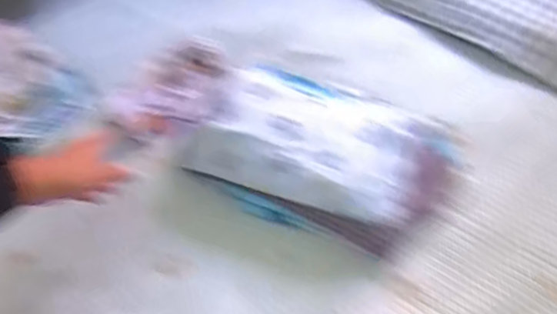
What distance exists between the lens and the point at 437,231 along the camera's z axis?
0.772 metres

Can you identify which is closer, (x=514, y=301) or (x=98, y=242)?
(x=514, y=301)

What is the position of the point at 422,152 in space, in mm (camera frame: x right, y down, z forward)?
(230, -7, 813)

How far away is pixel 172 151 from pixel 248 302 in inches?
12.27

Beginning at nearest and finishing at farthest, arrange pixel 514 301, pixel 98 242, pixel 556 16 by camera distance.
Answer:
pixel 514 301 < pixel 98 242 < pixel 556 16

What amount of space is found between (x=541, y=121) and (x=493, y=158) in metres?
0.141

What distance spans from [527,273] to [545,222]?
107 millimetres

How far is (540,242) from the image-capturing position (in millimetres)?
797

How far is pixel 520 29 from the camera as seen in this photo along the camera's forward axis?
0.993 m

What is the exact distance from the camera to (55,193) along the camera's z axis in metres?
0.643

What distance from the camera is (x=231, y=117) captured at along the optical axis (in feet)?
2.797

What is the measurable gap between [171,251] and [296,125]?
0.281 m

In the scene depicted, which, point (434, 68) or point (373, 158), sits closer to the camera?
point (373, 158)

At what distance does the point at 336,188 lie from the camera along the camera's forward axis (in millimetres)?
765

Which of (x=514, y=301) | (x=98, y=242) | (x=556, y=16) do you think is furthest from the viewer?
(x=556, y=16)

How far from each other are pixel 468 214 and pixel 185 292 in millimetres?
455

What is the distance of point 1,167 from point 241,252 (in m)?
0.382

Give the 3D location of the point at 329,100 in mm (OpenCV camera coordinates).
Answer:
(87, -96, 869)

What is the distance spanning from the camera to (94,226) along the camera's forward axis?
31.93 inches

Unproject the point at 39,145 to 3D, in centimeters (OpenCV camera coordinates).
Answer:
(-26.4, -1.2, 56.4)

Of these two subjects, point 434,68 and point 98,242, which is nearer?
point 98,242

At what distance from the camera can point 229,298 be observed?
2.487 ft

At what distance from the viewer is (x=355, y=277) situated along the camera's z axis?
0.746m
